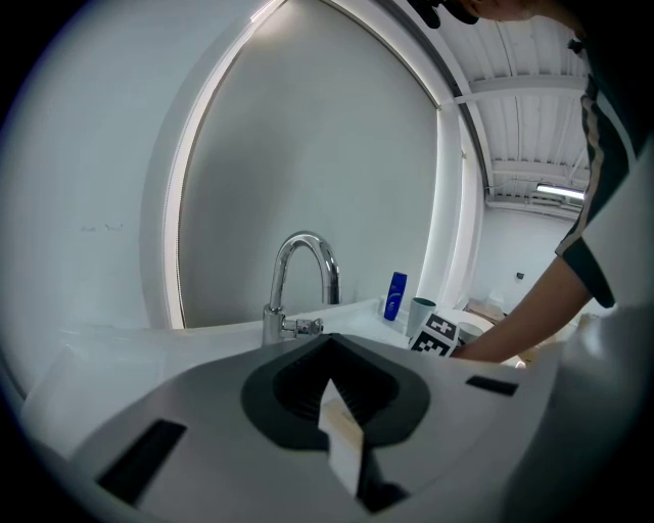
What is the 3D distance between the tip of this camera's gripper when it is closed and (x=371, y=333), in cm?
41.3

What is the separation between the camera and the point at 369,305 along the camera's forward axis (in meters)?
0.577

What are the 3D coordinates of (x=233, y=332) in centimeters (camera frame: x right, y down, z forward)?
(-22.4, 16.8, 31.5)

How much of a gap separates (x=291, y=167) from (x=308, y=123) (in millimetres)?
180

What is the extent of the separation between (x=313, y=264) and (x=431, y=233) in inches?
44.30

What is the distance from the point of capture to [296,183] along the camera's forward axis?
44.9 centimetres

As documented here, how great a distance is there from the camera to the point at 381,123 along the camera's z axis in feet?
1.951

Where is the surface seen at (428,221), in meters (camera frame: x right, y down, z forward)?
(0.804, -0.326, 1.081)

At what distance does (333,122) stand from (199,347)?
80.4 cm

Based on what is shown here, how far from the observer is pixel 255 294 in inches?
17.61

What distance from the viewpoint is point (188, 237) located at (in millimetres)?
309

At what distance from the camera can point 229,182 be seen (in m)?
0.339

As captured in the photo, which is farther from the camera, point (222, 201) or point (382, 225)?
point (382, 225)

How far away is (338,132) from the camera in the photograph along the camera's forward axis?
484 mm

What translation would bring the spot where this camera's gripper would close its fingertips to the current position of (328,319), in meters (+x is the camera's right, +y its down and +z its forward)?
(-0.006, 0.132, 0.369)

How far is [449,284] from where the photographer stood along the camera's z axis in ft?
5.936

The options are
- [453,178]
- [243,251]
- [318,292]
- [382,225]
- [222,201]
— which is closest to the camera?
[222,201]

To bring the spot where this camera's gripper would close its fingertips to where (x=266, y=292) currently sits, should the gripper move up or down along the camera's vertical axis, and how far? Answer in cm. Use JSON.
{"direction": "down", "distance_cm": 4.5}

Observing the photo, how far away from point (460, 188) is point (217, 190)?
164.9 centimetres

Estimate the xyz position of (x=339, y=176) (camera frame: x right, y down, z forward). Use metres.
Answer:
(0.045, -0.322, 0.533)

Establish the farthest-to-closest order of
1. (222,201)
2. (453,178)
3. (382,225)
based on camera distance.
(453,178), (382,225), (222,201)

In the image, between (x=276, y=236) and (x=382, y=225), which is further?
(x=382, y=225)

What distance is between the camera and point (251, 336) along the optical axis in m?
0.334

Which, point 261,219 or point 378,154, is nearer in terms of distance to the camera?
point 261,219

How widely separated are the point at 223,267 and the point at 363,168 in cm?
64.1

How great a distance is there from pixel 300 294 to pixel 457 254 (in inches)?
87.89

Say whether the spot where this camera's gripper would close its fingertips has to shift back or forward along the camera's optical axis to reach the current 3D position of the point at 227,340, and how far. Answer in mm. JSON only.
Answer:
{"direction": "forward", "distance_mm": 190}
